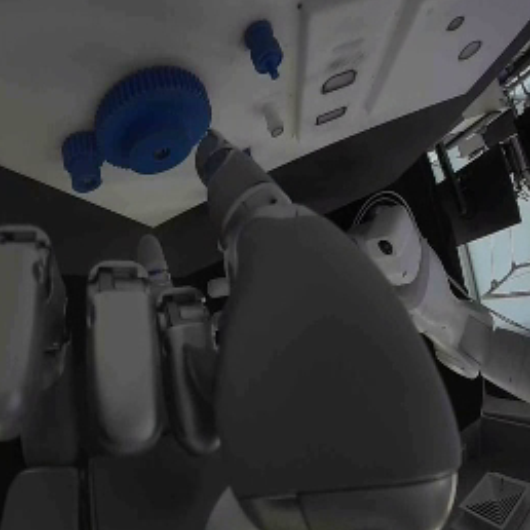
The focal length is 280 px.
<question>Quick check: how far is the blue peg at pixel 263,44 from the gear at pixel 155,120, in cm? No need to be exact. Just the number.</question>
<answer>6</answer>
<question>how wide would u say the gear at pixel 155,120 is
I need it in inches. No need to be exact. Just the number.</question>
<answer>2</answer>
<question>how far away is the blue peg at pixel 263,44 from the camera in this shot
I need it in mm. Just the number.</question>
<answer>107</answer>
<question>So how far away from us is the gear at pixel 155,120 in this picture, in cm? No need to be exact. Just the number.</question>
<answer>12</answer>
